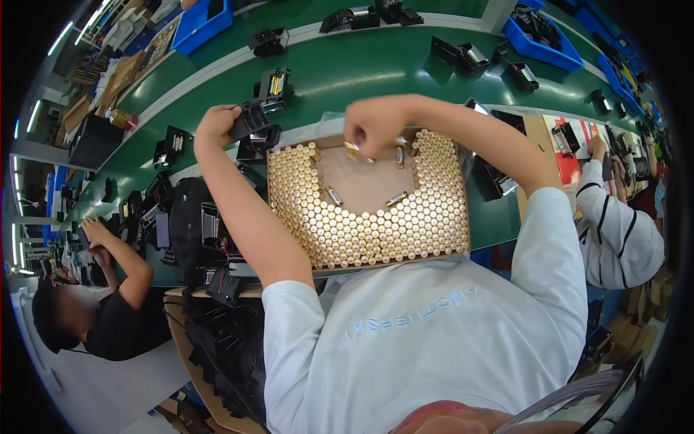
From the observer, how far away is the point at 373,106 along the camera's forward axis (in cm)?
29.3

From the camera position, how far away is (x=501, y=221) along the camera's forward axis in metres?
0.41

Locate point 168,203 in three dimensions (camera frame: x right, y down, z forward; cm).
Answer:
(-49.9, -5.2, 48.7)

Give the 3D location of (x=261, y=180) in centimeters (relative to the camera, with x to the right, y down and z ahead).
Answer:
(-18.2, -9.1, 46.4)

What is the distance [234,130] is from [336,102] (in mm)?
259

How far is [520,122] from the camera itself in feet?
1.22

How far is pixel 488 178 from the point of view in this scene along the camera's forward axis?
0.39m

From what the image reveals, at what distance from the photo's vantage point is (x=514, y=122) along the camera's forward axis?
0.38 metres

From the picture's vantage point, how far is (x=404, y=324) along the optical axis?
237mm

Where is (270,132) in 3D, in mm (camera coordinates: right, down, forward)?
(-162, -200, 447)

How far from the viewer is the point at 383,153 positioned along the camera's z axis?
45.1 cm

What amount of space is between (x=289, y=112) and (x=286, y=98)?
50 mm

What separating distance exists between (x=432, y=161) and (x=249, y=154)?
39.7 cm

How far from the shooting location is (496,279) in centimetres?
24.8

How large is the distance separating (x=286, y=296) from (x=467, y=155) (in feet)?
1.41

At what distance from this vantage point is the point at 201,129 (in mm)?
294
